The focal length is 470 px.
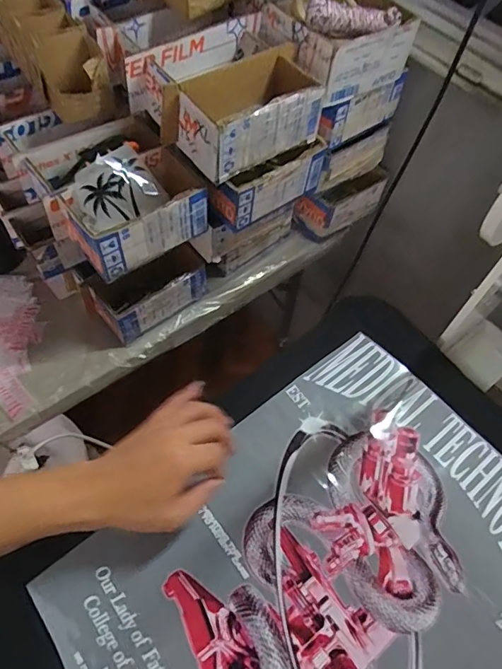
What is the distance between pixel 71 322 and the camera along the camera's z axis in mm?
722

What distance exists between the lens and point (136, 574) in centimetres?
43.7

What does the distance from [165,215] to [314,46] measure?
0.927ft

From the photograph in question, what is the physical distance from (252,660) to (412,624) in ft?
0.484

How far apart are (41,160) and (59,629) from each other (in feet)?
1.667

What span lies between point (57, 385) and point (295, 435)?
35.7 centimetres

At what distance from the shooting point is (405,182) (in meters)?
0.774

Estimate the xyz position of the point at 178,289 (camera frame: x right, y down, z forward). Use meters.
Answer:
(-0.107, -0.066, 0.696)

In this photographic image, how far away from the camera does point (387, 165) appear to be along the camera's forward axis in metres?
0.839

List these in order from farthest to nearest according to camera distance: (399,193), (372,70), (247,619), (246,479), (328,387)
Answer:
1. (399,193)
2. (372,70)
3. (328,387)
4. (246,479)
5. (247,619)

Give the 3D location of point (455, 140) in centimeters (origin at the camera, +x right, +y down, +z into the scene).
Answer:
(31.4, -29.8, 72.4)

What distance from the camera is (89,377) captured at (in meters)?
0.683

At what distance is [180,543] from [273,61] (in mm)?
569

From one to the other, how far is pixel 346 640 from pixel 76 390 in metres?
0.466

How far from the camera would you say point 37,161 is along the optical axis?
579 mm

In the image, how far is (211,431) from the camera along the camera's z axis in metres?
0.444

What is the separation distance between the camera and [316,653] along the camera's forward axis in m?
0.412

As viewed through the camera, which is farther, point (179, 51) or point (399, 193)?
point (399, 193)

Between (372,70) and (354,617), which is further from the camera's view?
(372,70)

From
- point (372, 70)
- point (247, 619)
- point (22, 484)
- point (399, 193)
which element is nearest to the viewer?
point (22, 484)

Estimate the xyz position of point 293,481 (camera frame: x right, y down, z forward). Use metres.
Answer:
(0.043, 0.152, 0.487)

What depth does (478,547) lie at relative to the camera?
1.529 feet

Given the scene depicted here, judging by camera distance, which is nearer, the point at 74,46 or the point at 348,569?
the point at 348,569
